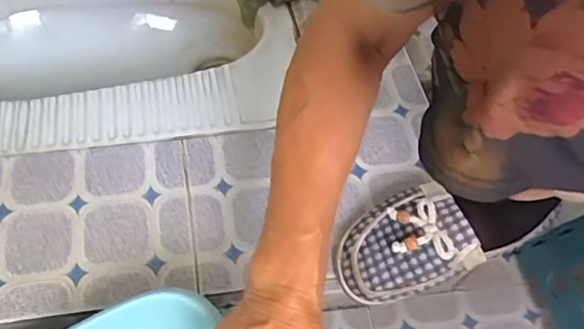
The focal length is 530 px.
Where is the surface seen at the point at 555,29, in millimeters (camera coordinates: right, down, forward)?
(82, -43, 173)

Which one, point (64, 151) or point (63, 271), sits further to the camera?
point (64, 151)

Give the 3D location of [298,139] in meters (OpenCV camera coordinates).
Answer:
(0.004, -0.019, 0.398)

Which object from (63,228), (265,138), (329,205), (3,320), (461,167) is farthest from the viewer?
(265,138)

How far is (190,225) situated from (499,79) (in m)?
0.39

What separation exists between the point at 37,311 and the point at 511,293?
20.99 inches

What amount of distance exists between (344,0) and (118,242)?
317 mm

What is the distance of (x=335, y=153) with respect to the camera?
402mm

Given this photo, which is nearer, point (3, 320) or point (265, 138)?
point (3, 320)

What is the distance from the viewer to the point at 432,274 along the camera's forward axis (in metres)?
0.50

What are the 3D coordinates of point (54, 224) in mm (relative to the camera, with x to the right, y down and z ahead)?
(-239, 60, 515)

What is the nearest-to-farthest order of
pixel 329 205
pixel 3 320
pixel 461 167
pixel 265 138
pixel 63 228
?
1. pixel 461 167
2. pixel 329 205
3. pixel 3 320
4. pixel 63 228
5. pixel 265 138

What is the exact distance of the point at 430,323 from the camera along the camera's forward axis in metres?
0.63

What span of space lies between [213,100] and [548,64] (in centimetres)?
49.3

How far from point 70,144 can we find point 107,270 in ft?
0.53

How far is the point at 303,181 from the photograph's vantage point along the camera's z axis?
0.39 metres

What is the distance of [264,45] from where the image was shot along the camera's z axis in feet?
2.27

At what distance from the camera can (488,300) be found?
664mm

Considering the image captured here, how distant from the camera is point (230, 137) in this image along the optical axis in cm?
59.8

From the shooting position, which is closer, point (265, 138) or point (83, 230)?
point (83, 230)

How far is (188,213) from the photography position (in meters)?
0.54

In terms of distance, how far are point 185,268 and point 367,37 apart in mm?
275

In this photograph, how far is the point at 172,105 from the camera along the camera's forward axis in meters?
0.63
